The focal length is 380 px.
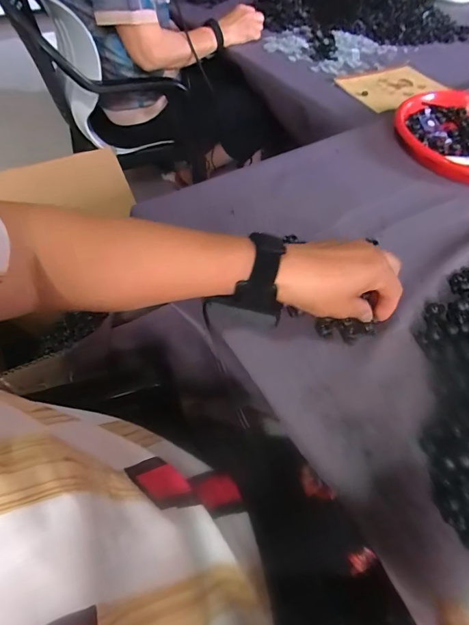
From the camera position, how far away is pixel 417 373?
1.249 feet

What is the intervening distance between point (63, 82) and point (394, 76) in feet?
2.476

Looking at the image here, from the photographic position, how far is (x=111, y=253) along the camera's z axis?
29.5 cm

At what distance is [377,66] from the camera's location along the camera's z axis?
907 mm

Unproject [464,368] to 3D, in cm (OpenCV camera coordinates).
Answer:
(22.4, 5.4, 37.3)

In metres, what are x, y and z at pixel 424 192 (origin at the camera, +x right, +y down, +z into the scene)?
(0.275, -0.173, 0.552)

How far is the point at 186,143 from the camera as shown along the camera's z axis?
3.367 feet

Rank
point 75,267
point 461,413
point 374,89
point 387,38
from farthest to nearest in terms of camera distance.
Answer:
point 387,38 → point 374,89 → point 461,413 → point 75,267

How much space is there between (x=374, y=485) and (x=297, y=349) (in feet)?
0.462

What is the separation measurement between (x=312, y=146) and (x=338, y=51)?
0.505m

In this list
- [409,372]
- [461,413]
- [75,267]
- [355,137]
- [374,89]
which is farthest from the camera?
[374,89]

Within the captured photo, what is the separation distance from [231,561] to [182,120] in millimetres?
988

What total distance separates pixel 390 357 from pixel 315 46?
899 millimetres

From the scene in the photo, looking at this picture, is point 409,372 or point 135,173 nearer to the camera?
point 409,372

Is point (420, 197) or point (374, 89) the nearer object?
point (420, 197)

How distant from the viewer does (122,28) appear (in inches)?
29.39

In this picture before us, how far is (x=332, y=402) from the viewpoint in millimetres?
370

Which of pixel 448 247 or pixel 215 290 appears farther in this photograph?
pixel 448 247

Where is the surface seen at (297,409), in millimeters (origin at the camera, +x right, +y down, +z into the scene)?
(61, 95, 374)

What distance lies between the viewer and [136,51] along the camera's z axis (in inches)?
31.01

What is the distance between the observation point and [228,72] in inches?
37.64

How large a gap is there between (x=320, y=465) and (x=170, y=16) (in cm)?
108.9

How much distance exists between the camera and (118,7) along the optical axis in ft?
2.395
